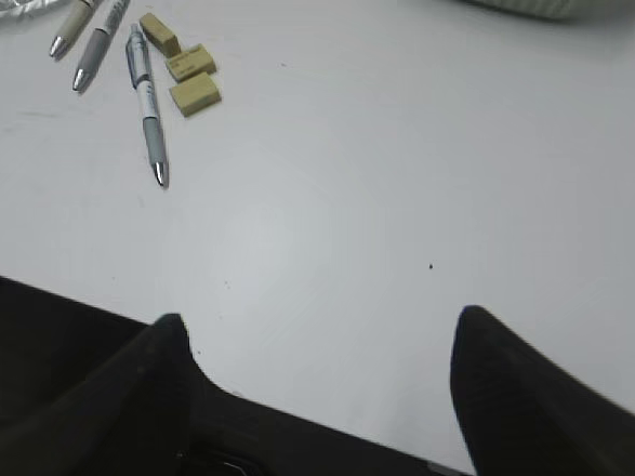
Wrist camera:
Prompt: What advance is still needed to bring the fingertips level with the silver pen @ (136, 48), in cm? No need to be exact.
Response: 33

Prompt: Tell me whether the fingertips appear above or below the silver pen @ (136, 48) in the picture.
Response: below

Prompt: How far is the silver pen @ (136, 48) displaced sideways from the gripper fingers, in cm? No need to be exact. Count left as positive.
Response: 14

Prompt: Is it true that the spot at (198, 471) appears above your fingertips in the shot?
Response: no

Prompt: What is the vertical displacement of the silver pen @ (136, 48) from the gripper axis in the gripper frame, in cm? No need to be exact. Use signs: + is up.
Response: 4

